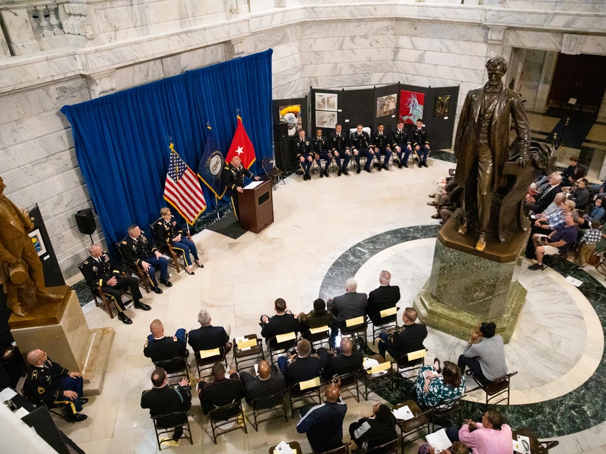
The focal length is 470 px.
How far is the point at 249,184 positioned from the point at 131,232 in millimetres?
2871

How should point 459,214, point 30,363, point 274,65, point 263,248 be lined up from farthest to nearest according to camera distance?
1. point 274,65
2. point 263,248
3. point 459,214
4. point 30,363

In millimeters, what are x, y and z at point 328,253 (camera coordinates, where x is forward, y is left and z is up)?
(9479, -520, -532)

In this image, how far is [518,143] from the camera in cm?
631

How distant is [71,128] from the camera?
7922mm

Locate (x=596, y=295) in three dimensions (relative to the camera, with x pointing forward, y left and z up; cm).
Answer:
(815, -508, -118)

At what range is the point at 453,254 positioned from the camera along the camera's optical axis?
6937 millimetres

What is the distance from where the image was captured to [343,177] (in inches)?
501

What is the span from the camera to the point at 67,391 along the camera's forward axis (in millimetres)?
6076

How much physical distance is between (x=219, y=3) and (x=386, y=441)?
350 inches

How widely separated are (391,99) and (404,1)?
2650 mm

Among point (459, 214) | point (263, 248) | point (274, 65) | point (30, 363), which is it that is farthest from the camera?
point (274, 65)

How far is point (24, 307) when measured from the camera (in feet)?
21.1

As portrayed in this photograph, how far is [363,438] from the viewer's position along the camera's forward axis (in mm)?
5122

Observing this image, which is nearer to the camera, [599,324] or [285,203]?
[599,324]

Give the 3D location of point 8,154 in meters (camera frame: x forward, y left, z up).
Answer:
(7.28, 4.49, 1.11)

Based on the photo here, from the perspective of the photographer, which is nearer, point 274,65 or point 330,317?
point 330,317

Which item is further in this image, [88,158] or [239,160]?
[239,160]

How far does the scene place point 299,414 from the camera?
6.22m

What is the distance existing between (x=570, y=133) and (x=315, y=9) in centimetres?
887

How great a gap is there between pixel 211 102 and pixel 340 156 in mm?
3985

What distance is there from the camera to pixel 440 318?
7.45m

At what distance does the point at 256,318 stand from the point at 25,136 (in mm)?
4625
